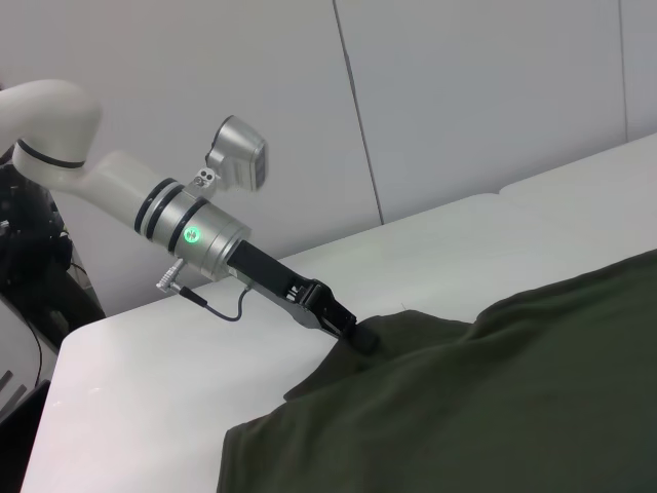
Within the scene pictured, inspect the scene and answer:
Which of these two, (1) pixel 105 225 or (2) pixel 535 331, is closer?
(2) pixel 535 331

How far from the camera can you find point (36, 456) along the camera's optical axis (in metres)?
0.562

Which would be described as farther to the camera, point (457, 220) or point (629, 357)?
point (457, 220)

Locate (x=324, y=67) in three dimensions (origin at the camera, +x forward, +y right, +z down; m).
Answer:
(0.797, -0.013, -0.231)

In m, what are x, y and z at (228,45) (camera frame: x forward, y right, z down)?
(0.761, -0.129, -0.246)

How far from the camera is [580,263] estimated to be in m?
0.644

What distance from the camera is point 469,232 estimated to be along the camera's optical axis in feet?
2.569

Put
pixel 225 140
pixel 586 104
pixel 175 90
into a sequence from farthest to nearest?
pixel 586 104 → pixel 175 90 → pixel 225 140

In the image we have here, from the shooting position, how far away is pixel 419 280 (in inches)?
27.39

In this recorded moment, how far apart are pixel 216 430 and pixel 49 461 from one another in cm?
15.3

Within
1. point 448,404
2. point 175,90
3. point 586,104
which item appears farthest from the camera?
point 586,104

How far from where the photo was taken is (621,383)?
460 mm

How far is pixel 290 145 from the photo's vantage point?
0.826m

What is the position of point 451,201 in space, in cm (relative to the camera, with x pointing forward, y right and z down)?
(91.1, 17.0, -6.8)

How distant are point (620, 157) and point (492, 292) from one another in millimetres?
392

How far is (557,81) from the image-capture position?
0.882m

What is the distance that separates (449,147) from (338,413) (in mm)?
499

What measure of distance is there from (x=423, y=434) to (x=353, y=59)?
1.695ft

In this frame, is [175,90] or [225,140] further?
[175,90]

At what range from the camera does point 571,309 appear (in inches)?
22.28

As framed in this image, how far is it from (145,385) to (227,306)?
0.507ft

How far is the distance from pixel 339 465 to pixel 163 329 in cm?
36.0

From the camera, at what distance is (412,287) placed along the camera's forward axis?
2.253ft
